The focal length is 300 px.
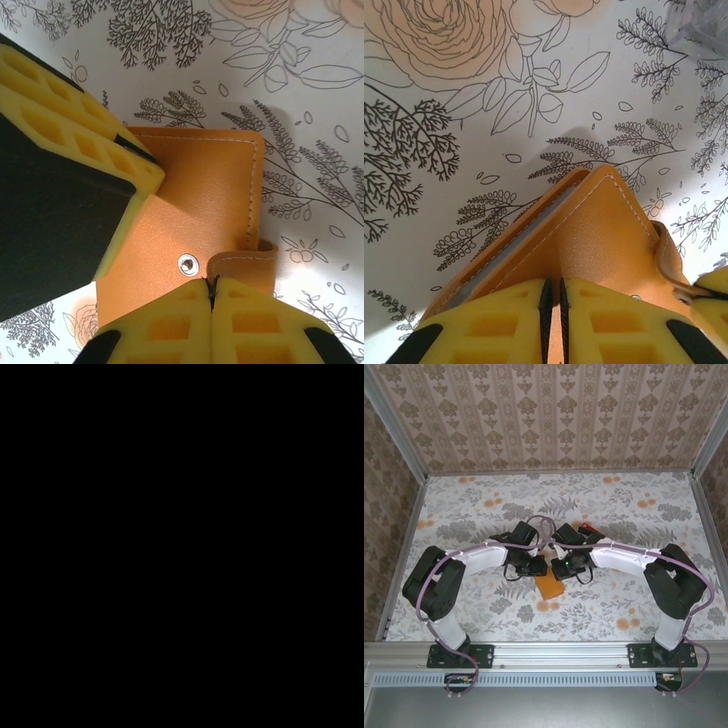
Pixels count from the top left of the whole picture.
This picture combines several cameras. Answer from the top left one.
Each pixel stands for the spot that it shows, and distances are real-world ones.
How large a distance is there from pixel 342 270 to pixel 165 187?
7.6 centimetres

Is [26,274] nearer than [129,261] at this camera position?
Yes

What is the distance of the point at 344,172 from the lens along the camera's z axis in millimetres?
103

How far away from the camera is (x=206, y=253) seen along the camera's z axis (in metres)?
0.114

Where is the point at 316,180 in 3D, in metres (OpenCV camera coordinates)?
(0.051, 0.000, 0.108)

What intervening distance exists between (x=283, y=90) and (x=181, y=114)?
4.3 centimetres

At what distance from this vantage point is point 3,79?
7.4cm

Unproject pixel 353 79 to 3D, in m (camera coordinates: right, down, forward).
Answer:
(0.059, -0.036, 0.097)

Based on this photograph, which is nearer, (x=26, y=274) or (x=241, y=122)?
(x=26, y=274)

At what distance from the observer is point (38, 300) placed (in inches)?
3.17

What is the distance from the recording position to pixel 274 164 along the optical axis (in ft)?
0.373

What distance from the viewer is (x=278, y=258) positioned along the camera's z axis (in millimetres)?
119

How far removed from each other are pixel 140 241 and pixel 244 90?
7.5cm

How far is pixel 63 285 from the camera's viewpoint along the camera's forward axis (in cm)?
8.3

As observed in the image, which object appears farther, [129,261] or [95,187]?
[129,261]

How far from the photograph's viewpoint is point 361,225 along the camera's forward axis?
104 mm
